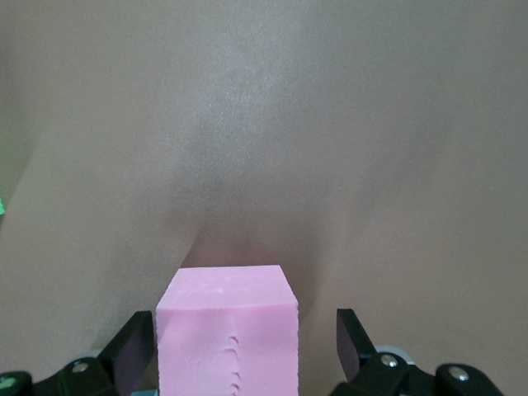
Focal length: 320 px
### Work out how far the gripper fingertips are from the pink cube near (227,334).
Approximately 2.3 centimeters.

